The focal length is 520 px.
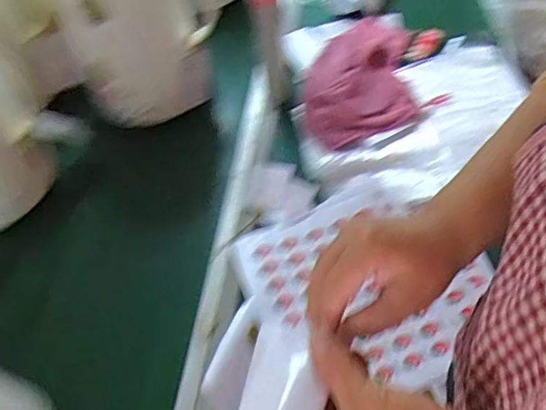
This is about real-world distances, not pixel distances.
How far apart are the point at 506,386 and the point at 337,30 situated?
0.661 meters

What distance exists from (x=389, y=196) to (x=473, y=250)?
0.280m

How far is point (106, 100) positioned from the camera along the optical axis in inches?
28.19

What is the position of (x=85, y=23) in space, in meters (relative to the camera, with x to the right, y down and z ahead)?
(-0.213, -0.207, 0.617)

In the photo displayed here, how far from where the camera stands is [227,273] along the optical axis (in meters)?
0.585

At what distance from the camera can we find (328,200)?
642 mm

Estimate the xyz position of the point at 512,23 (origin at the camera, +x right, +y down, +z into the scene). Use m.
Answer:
(0.361, -0.273, 0.763)

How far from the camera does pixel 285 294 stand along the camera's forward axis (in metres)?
0.571

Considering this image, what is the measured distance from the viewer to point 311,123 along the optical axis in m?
0.702

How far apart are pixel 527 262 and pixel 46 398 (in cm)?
47.5

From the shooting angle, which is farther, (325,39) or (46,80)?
(325,39)

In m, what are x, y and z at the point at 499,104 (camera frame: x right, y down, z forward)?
(0.312, -0.138, 0.700)

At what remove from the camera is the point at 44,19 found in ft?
2.309

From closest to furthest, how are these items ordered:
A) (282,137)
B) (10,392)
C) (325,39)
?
1. (10,392)
2. (282,137)
3. (325,39)

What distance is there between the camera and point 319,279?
35.2 centimetres

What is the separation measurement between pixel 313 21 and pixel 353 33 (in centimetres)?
9.6

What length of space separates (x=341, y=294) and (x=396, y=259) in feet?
0.140

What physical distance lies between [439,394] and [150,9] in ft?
2.091

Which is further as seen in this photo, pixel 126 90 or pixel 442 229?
pixel 126 90

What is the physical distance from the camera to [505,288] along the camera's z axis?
312 mm

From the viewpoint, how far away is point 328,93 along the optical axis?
706mm

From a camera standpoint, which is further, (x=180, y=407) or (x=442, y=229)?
(x=180, y=407)

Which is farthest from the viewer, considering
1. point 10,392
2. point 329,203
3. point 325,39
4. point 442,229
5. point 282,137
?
point 325,39
